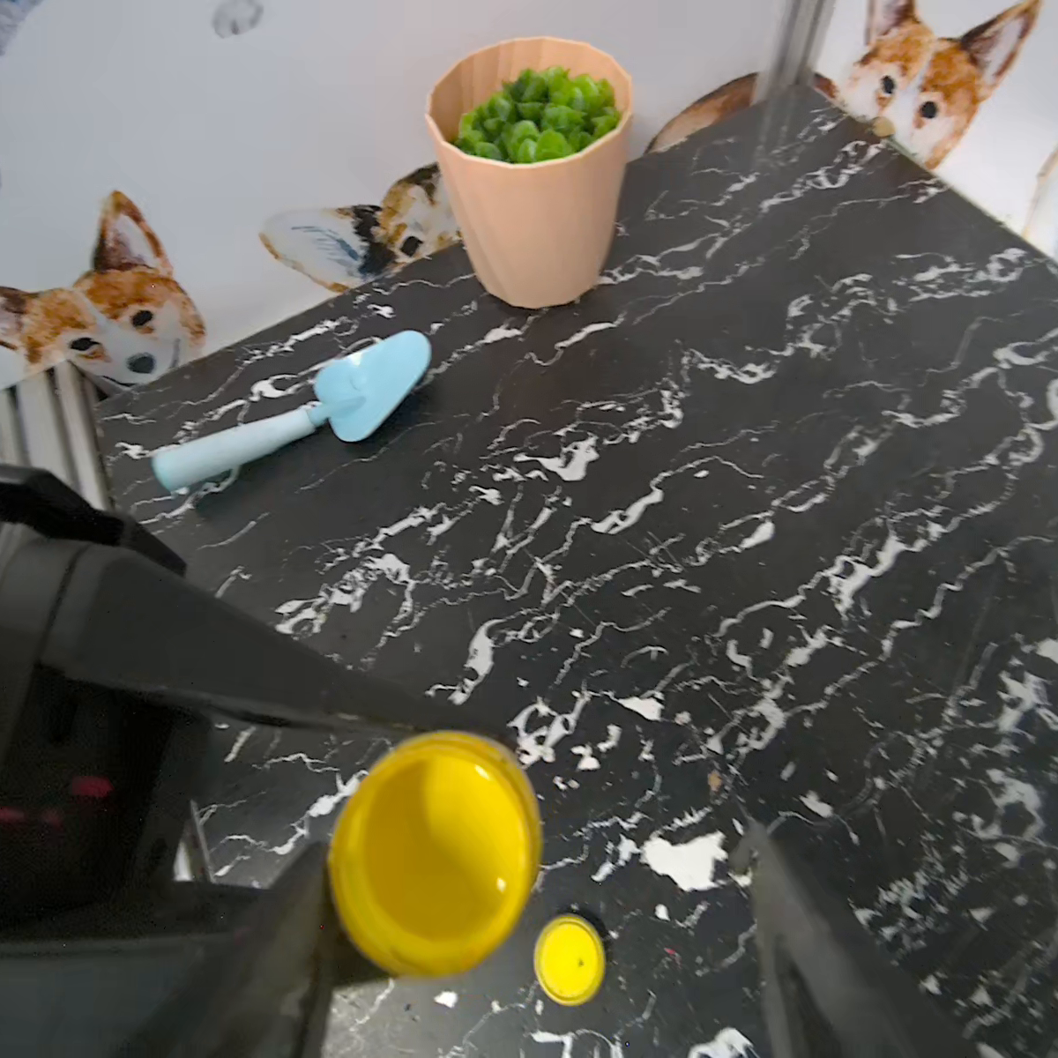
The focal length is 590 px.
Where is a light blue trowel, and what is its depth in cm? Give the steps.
Location: (364, 383)
Opposite edges: (170, 490), (429, 358)
Span in pixels = √((429 - 170)² + (490 - 358)²) = 291 px
Actual span ≈ 19.0 cm
Distance from the camera = focal length · actual span / span in pixels = 590 · 19.0 / 291 = 38.5 cm
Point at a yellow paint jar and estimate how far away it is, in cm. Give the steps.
Location: (441, 831)
Opposite edges: (335, 830), (534, 880)
Span in pixels = √((534 - 335)² + (880 - 830)²) = 205 px
Actual span ≈ 3.1 cm
Distance from the camera = focal length · actual span / span in pixels = 590 · 3.1 / 205 = 8.9 cm
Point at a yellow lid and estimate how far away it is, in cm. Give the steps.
Location: (569, 945)
Opposite edges: (534, 960), (604, 960)
Span in pixels = 604 - 534 = 70 px
Actual span ≈ 3.3 cm
Distance from the camera = focal length · actual span / span in pixels = 590 · 3.3 / 70 = 27.8 cm
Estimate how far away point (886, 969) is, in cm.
7.0
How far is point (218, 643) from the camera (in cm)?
10.3
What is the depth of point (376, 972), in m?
0.10
